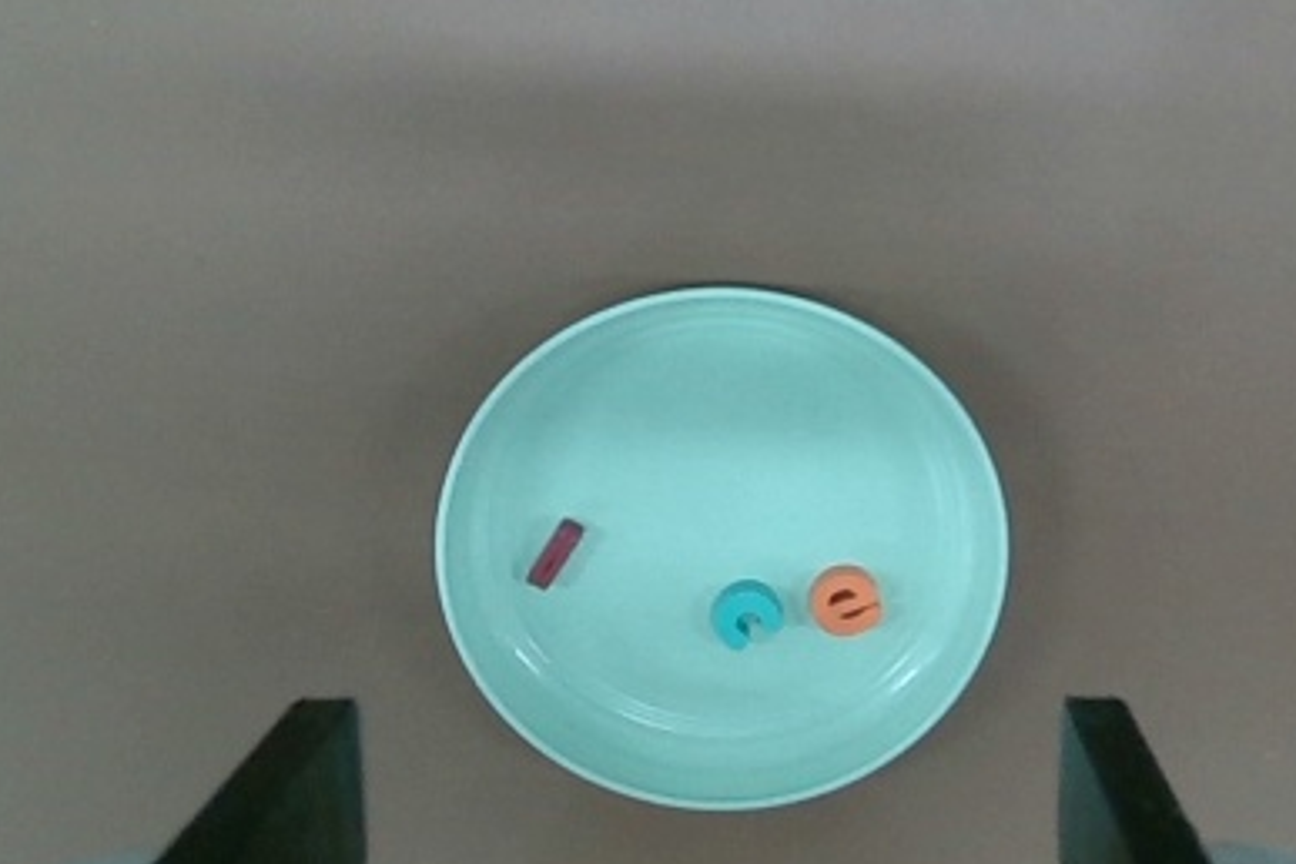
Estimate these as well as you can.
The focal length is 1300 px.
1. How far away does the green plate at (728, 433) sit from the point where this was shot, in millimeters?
about 459 mm
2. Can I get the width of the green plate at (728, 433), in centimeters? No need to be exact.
about 20 cm
